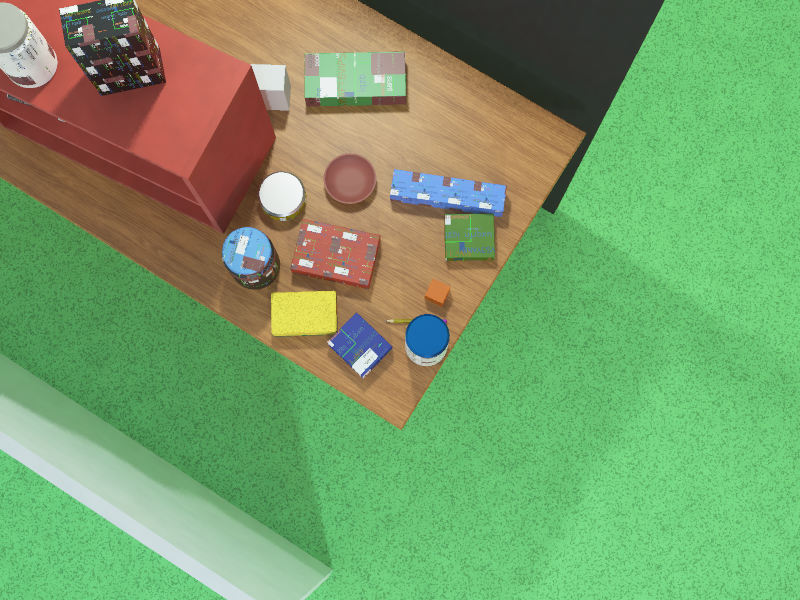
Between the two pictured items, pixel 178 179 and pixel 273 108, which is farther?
pixel 273 108

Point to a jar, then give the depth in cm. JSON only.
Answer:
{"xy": [251, 258], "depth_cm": 174.6}

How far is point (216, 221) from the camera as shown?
70.69 inches

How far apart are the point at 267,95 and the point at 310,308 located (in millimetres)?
388

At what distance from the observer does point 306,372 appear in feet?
8.317

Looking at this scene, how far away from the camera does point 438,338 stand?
172.4cm

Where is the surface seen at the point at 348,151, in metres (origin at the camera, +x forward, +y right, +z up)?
(1.904, -0.094, 0.272)

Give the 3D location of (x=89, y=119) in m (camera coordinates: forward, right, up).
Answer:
(1.579, -0.471, 0.274)

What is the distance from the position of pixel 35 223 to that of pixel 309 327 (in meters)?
1.128

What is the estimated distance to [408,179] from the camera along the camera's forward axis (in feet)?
6.078

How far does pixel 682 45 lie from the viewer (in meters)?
2.700

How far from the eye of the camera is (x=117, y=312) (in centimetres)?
256.5

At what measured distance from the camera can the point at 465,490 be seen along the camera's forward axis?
8.133 ft

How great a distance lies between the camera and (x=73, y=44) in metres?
1.417

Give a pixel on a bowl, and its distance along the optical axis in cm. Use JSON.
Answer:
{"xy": [349, 178], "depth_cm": 189.0}

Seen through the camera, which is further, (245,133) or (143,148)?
(245,133)

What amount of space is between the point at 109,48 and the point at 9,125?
548 mm

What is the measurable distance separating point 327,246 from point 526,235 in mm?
888

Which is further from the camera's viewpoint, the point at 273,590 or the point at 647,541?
the point at 647,541
